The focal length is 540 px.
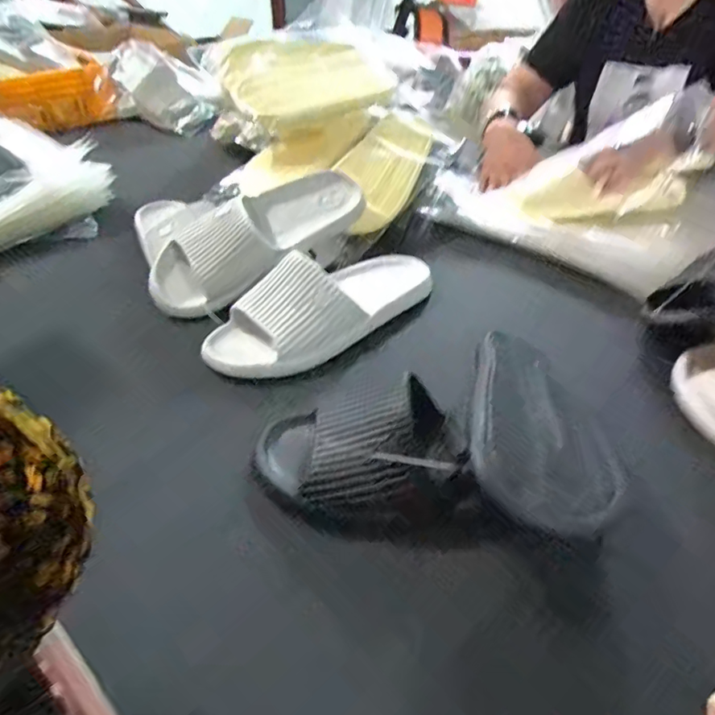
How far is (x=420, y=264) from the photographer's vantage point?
0.678 meters

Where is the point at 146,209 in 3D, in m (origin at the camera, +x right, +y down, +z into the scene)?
(-0.304, -0.212, 0.777)

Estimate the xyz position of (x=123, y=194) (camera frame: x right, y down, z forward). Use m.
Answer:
(-0.359, -0.250, 0.829)

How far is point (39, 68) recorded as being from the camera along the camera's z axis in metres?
0.948

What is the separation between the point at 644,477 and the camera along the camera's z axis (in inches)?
18.19

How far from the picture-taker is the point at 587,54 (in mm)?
992

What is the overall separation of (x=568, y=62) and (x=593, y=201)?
420mm

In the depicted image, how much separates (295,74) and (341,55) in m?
0.102

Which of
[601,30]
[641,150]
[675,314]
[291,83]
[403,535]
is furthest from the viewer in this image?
[601,30]

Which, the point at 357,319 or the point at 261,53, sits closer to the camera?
the point at 357,319

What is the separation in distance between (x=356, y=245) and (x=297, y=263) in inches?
5.51

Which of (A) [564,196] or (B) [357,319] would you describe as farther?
(A) [564,196]

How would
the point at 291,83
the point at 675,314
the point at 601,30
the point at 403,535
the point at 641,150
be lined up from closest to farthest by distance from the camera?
the point at 403,535, the point at 675,314, the point at 641,150, the point at 291,83, the point at 601,30

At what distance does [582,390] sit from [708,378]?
10.8cm

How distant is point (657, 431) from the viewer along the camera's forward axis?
1.615 ft

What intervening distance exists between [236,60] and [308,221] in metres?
0.310

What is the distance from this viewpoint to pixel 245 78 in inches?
29.54

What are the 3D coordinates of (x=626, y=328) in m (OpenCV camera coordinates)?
(0.304, -0.032, 0.610)

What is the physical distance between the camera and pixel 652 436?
489 millimetres

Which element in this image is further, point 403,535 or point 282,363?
point 282,363

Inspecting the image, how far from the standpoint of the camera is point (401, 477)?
399mm

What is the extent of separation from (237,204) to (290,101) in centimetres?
31.7

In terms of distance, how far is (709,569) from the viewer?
0.402 m
